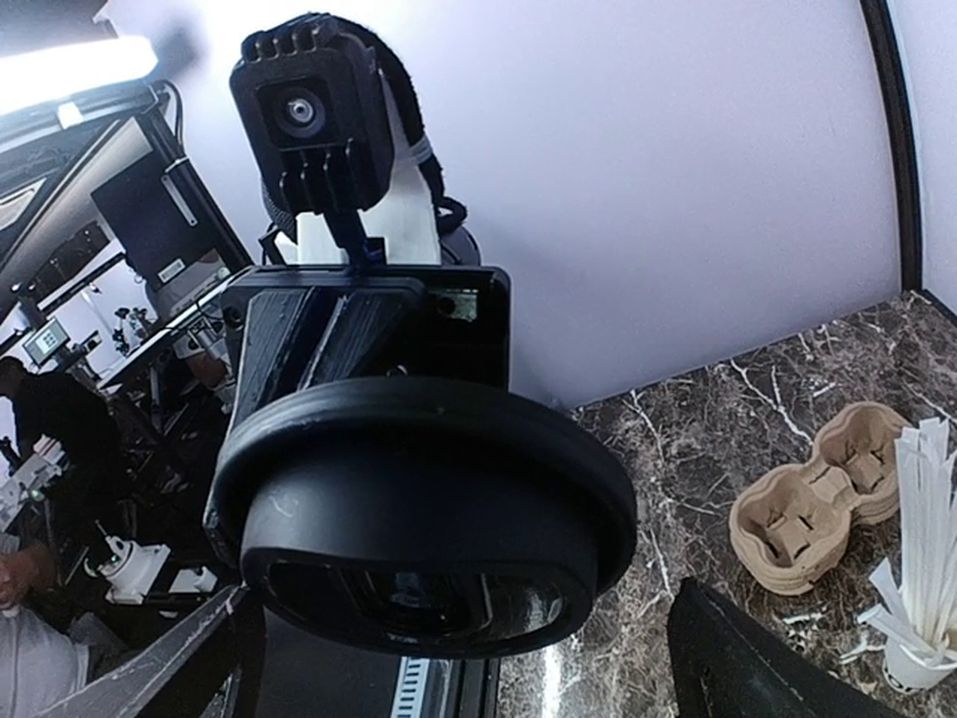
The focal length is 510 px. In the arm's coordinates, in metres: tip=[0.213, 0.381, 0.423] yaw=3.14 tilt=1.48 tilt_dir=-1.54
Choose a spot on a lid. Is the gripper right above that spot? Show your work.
Lid: at (420, 510)
Spot straight below the gripper: (466, 619)
Gap right in the image ~ 0.008 m, ignoring height (the point only appears left of the landing spot because of the viewpoint)
Gap up in the image ~ -0.001 m
Image right, in the arm's axes = (cos(yaw), sin(yaw)) = (cos(3.14), sin(3.14)) = (-1.000, 0.002)
Image up, in the arm's axes = (-sin(yaw), cos(yaw)) = (-0.002, -1.000)
Move = gap right * image right + gap up * image up = 0.008 * (-1.000, 0.002) + (-0.001) * (-0.002, -1.000) = (-0.008, 0.001) m
New position = tip + move = (0.213, 0.381) + (-0.008, 0.001) = (0.205, 0.382) m
Distance to move = sqrt((-0.008)**2 + 0.001**2) = 0.008 m
Lined up (within 0.02 m)? 0.008 < 0.02, so yes
